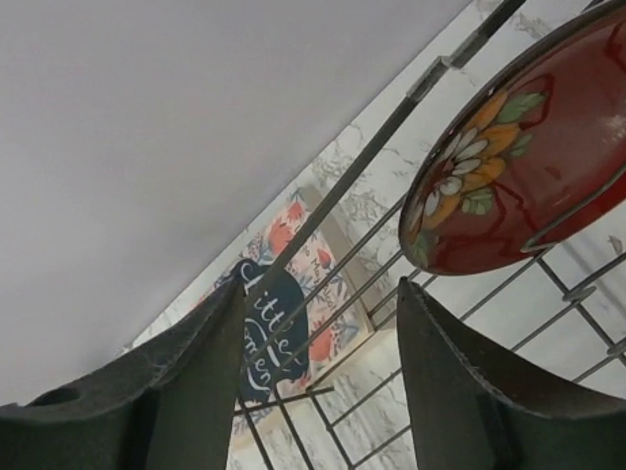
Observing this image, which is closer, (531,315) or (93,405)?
(93,405)

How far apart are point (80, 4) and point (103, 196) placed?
0.498 ft

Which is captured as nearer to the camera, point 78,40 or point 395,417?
point 78,40

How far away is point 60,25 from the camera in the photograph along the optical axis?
0.765ft

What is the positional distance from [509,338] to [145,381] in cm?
27.4

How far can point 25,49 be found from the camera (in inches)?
9.30

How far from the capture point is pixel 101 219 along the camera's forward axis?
0.378 meters

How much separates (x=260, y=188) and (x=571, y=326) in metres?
0.251

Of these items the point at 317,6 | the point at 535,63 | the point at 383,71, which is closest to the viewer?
the point at 535,63

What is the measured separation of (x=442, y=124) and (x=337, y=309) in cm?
14.2

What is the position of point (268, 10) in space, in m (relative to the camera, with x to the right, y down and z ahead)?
(-0.023, -0.118, 0.275)

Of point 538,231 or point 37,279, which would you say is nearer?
point 538,231

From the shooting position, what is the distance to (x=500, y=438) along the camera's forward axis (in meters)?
0.061

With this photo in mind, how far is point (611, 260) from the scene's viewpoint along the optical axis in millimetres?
277

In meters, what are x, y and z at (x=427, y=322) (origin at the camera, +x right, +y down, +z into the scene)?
(0.023, 0.018, 0.109)

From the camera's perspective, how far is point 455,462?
3.25 inches

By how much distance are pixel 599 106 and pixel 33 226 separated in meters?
0.335

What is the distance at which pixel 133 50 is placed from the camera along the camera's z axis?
0.861ft

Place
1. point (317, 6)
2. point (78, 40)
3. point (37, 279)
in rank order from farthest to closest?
point (37, 279)
point (317, 6)
point (78, 40)

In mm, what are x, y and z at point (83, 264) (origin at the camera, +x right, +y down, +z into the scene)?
(-181, 23, 422)

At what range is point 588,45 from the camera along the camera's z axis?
0.164 m

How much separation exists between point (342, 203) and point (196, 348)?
31.1 centimetres

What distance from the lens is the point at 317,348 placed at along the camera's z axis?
372 millimetres
